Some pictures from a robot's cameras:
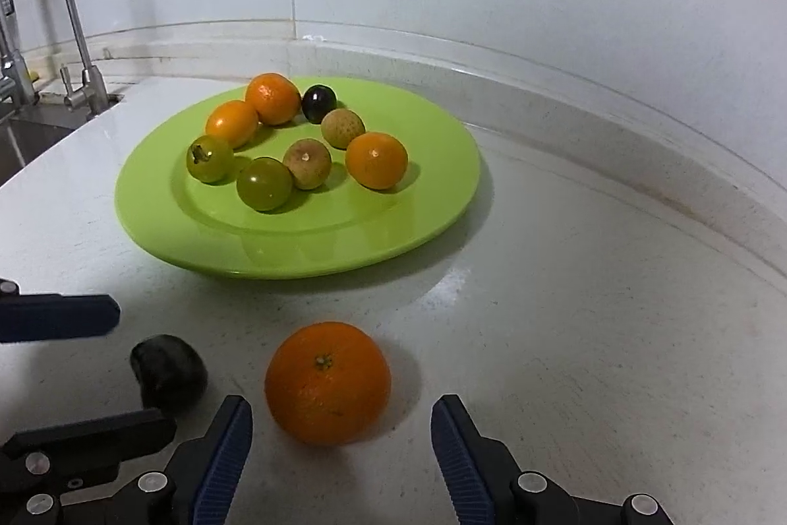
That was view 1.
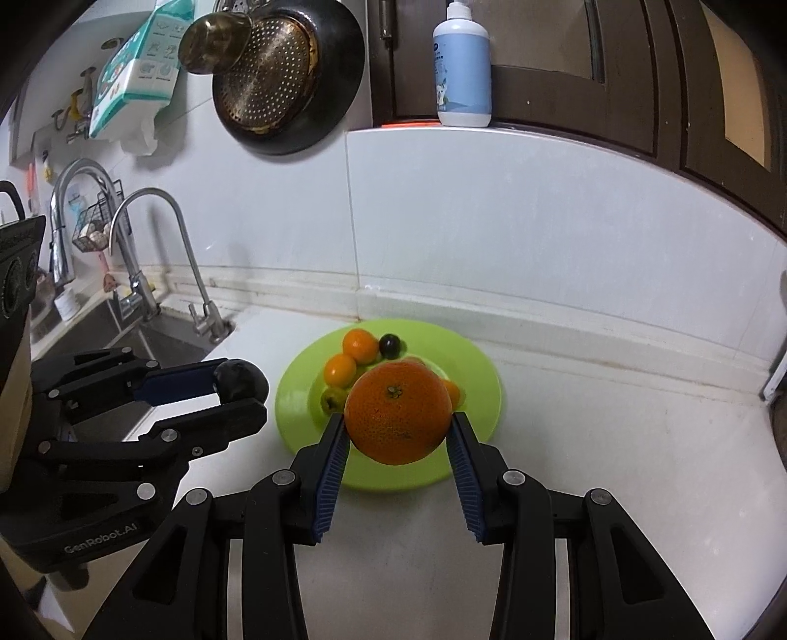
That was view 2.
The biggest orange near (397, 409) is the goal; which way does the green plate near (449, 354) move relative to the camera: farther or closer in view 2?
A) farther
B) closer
B)
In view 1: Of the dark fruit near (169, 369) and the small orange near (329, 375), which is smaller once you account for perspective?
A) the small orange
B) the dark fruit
B)
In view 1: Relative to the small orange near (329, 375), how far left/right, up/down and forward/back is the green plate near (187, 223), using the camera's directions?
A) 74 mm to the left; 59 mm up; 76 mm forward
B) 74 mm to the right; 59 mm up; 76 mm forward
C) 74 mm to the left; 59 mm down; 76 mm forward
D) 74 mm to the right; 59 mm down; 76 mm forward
A)
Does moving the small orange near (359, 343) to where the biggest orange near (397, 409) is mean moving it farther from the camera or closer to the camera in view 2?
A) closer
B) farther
A)
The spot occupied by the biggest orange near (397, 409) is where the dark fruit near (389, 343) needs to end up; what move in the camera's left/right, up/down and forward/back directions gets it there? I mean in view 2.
9 mm to the right; 18 mm down; 232 mm back
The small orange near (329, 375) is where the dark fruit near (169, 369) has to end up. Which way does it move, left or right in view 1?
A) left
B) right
B)
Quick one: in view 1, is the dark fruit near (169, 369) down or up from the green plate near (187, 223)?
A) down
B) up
A)
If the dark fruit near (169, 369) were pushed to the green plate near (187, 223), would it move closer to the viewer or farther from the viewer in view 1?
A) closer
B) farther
B)
